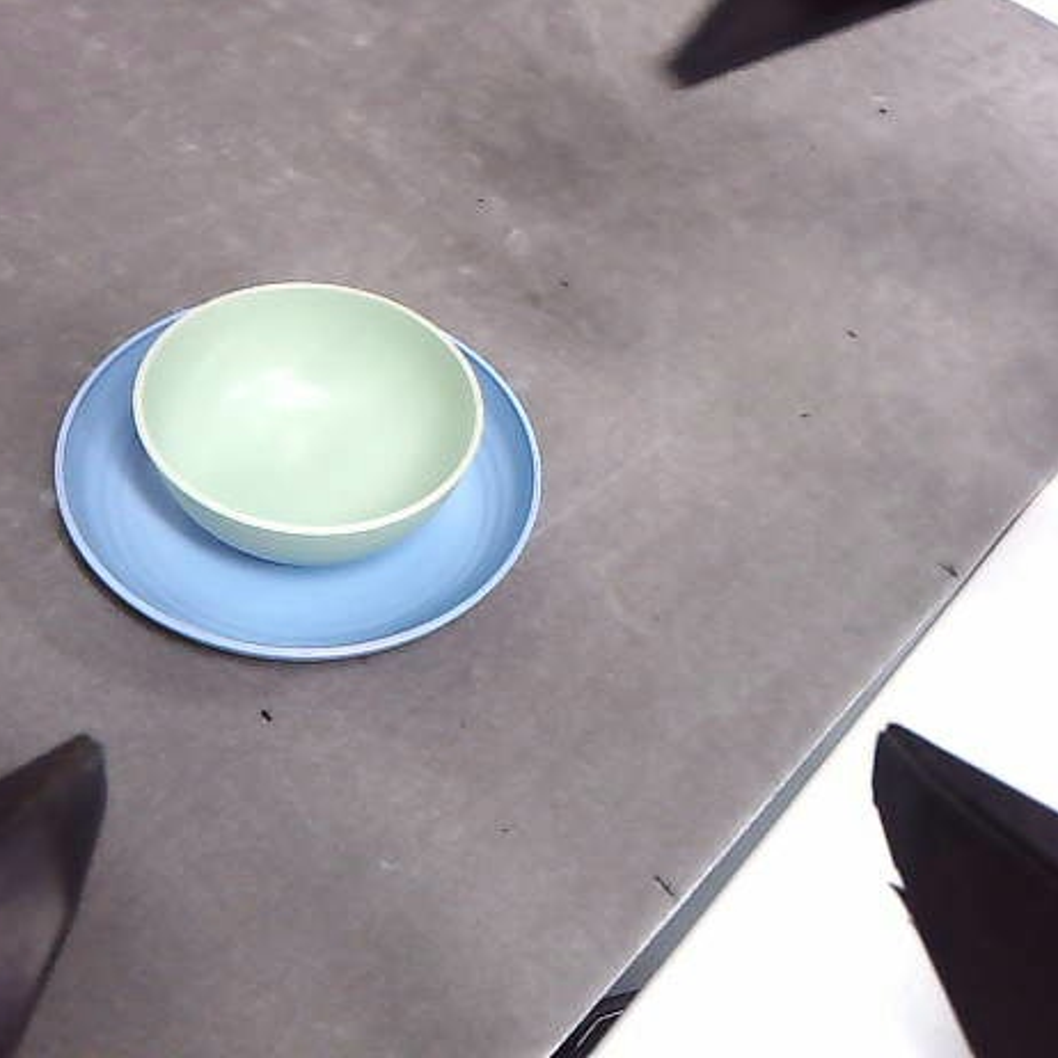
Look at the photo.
Prompt: Based on the photo, is the bowl seen at (x=305, y=411) too wide to grip with fingers that open to 200 mm? (yes/no)
Response: no

Prompt: Relative to the blue plate seen at (x=234, y=601), how far left/right, up/down and forward/back is the bowl seen at (x=305, y=411), using the camera's directions?
Response: 18 mm to the right, 81 mm up and 55 mm forward

